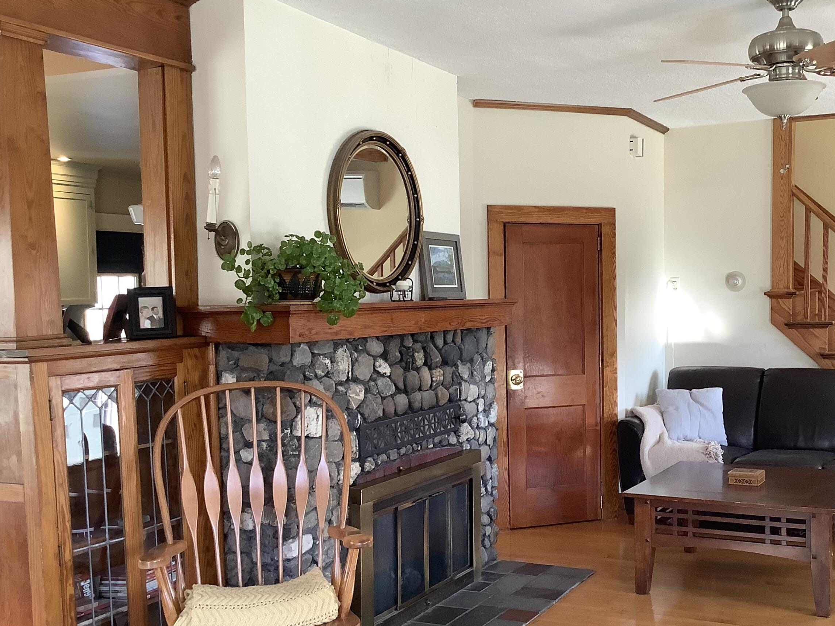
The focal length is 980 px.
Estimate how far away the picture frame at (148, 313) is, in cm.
360.0
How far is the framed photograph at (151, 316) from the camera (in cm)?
360.0
